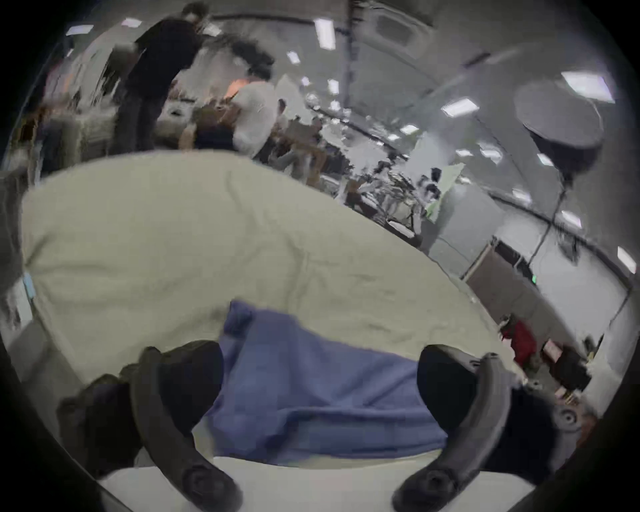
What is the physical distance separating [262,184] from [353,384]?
709mm

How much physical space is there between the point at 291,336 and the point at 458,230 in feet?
11.894

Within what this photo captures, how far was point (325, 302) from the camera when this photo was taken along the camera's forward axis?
0.301 meters

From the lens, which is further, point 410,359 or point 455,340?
point 455,340

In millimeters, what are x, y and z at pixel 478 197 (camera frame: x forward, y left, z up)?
(2462, -2754, 1041)

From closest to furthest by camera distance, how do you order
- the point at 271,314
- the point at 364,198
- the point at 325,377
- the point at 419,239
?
the point at 325,377 < the point at 271,314 < the point at 419,239 < the point at 364,198

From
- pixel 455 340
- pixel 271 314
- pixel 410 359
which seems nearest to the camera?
pixel 271 314

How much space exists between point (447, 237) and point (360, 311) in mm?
3393

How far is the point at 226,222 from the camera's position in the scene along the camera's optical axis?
0.346m

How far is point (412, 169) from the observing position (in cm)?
513.7

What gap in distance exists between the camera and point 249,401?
131mm

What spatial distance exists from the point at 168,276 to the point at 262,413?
187 mm

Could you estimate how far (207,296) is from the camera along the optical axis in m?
0.199

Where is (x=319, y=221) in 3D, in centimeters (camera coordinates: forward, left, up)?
(62.9, 0.3, 11.8)

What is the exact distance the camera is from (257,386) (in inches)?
5.78

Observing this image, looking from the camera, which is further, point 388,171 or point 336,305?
point 388,171

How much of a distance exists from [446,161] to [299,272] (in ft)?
21.774

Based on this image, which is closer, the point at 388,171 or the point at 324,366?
the point at 324,366

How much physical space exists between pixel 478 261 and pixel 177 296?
68.92 inches

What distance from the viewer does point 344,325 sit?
27.8 cm

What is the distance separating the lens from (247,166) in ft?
2.763

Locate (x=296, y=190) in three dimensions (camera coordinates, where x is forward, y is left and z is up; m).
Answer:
(0.864, 0.114, 0.317)

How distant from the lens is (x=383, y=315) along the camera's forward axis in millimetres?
351
